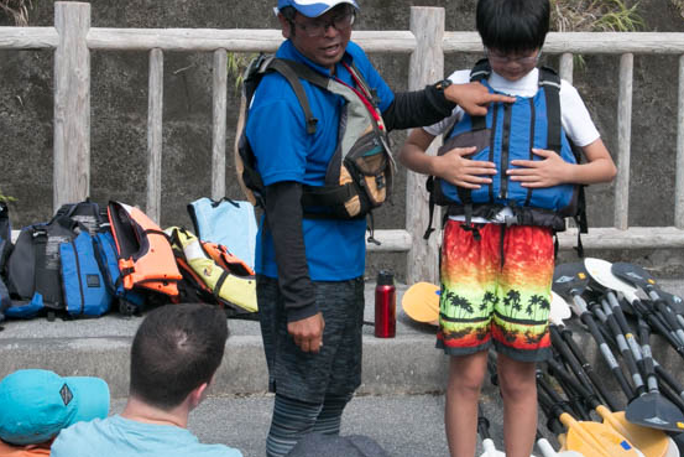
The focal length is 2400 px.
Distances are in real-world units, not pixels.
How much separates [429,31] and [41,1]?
673cm

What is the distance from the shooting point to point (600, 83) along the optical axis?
2163cm

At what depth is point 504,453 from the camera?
9.57 meters

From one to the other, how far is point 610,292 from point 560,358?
95 centimetres

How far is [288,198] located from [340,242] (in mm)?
483

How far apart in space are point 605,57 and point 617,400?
10913mm

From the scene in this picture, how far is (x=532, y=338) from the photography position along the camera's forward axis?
26.4ft

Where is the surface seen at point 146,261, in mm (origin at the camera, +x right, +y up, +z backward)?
(-1036, -177, -12741)

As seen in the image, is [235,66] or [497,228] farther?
[235,66]

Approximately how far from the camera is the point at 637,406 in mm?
9577

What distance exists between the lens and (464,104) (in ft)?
26.1

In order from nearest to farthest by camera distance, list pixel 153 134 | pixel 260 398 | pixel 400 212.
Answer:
pixel 260 398
pixel 153 134
pixel 400 212

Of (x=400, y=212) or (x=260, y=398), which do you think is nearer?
(x=260, y=398)

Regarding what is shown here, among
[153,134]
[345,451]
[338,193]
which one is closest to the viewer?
[345,451]

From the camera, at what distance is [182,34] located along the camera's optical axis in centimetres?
1393

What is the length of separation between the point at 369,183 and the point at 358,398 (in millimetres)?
4439

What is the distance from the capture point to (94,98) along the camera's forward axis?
19.5 meters

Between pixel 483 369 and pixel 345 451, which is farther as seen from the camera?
pixel 483 369

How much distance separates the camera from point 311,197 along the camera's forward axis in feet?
24.3

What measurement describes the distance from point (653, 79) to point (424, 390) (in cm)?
1008

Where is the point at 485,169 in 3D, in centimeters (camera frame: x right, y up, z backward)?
(48, 20, -795)

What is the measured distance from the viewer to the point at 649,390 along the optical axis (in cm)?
1025

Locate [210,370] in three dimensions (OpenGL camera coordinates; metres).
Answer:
(-0.31, -0.34, -5.69)
